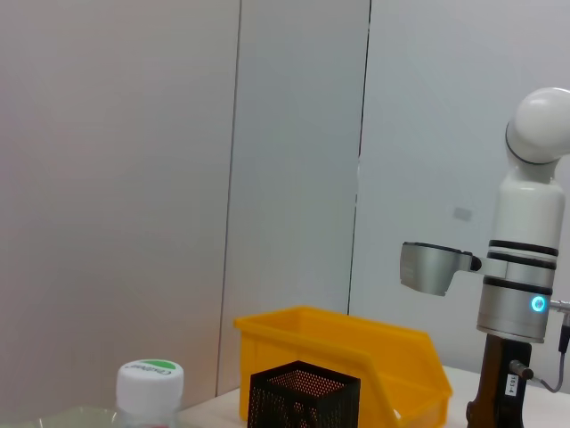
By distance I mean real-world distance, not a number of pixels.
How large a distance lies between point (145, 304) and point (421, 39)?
2.366ft

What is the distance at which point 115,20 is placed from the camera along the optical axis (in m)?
0.531

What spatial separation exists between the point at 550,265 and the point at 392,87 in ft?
2.012

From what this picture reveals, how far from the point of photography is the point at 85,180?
51.8 cm

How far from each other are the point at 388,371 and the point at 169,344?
0.263 meters

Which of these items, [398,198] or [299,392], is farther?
[398,198]

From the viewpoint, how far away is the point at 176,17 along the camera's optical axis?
0.601 m

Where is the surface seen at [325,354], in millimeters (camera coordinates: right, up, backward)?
(48, -143, -564)

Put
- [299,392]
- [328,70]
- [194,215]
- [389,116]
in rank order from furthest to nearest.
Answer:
[389,116] → [328,70] → [194,215] → [299,392]

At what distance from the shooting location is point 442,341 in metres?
0.984

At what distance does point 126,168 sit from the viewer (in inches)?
21.93

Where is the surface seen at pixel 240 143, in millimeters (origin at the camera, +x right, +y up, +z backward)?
(-51, 97, -717)

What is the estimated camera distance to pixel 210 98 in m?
0.658

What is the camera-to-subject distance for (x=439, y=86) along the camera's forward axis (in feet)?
3.263

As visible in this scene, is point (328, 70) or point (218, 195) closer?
point (218, 195)

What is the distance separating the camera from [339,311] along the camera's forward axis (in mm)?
1034

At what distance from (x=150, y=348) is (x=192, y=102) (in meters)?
0.285

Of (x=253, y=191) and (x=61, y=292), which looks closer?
(x=61, y=292)

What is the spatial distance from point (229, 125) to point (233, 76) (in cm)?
6.2

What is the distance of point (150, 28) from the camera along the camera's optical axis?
569 mm

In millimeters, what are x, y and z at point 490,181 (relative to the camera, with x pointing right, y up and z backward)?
(368, 61, -952)

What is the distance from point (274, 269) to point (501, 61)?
54.0cm

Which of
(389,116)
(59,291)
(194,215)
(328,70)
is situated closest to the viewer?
(59,291)
